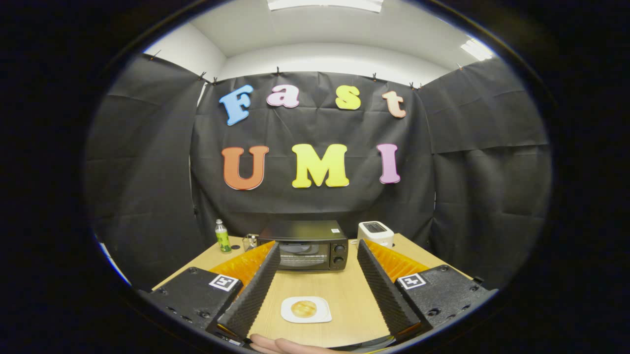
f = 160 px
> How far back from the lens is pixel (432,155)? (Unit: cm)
102.2 centimetres
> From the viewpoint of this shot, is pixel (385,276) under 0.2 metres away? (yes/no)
yes
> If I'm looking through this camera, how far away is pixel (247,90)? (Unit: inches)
37.7 inches
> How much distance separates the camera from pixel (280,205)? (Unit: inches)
36.7 inches
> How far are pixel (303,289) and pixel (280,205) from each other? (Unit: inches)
23.0 inches
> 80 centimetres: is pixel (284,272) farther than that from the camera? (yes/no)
no
